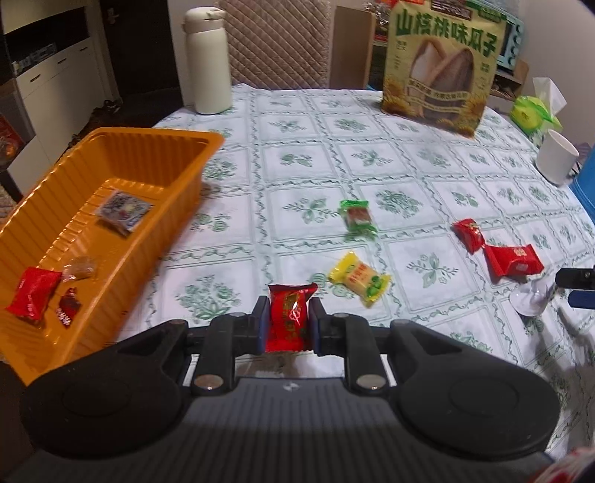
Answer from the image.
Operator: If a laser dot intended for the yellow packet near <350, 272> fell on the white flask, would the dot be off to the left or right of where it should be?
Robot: left
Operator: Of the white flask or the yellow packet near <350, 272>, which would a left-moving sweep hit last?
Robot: the white flask
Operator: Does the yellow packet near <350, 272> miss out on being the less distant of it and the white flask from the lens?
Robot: no
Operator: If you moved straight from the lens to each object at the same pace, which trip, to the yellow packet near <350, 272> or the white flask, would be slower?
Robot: the white flask
